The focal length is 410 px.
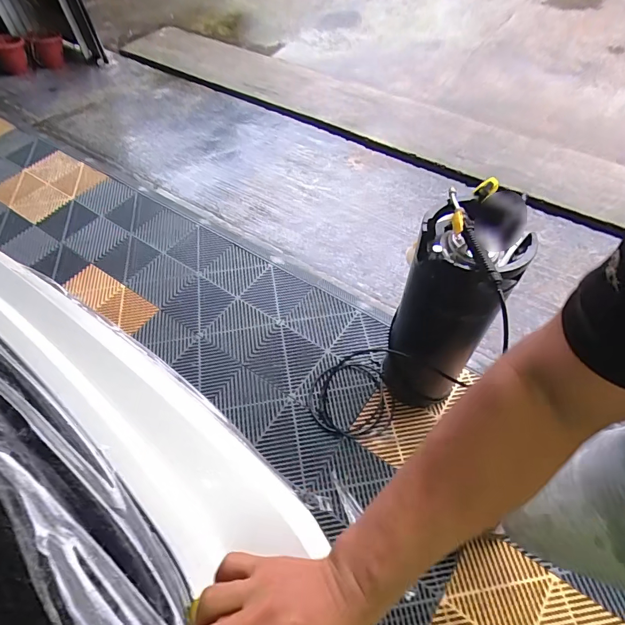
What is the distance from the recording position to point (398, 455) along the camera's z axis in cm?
111.1

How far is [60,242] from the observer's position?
1671 mm

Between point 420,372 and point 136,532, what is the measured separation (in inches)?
31.78

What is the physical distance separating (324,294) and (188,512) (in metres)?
1.076

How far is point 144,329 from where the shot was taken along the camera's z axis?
54.66 inches

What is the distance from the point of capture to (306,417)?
1187 mm

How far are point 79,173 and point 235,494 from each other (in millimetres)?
2062

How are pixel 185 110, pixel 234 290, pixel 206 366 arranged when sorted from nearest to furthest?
1. pixel 206 366
2. pixel 234 290
3. pixel 185 110

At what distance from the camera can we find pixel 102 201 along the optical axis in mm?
1825

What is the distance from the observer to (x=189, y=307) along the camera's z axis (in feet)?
4.687

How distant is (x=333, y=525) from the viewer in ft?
3.344

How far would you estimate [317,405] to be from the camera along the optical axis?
3.957ft

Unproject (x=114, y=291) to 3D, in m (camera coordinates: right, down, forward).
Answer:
(-0.727, -0.077, 1.499)

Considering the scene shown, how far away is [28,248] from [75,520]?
5.585ft

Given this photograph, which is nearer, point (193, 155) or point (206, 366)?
point (206, 366)

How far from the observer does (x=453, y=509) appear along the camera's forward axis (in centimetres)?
32.3

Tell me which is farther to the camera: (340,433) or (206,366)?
(206,366)

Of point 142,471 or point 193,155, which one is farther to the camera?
point 193,155

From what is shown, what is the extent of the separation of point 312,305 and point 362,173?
0.862m

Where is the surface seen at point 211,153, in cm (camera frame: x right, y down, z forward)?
(-53.0, -83.7, 214.9)

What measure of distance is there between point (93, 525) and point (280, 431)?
0.816 m

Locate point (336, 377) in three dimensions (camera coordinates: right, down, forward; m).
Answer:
(0.072, 0.198, 1.245)

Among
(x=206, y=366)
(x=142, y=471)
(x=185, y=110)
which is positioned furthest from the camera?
(x=185, y=110)
